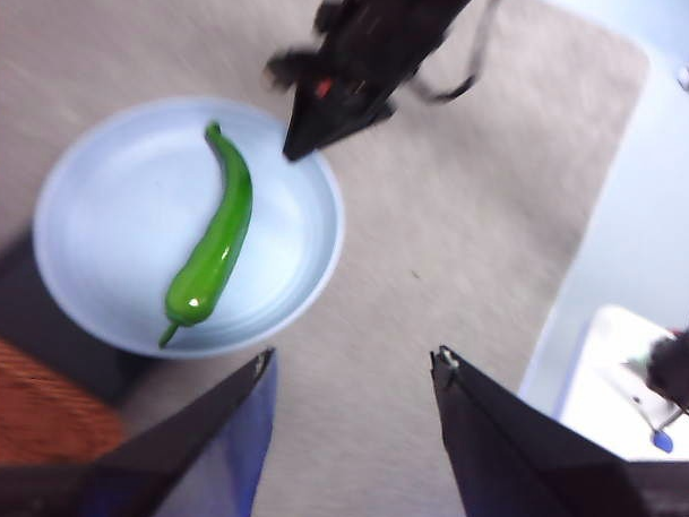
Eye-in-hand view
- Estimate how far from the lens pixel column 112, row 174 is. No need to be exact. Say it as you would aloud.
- Forty-four centimetres
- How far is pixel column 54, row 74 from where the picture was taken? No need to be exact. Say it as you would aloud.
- Fifty-five centimetres
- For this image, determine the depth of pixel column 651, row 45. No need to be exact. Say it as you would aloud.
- Seventy-one centimetres
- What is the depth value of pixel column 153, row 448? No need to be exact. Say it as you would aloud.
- Eight centimetres
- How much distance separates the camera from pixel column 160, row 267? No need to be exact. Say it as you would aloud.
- Forty-one centimetres
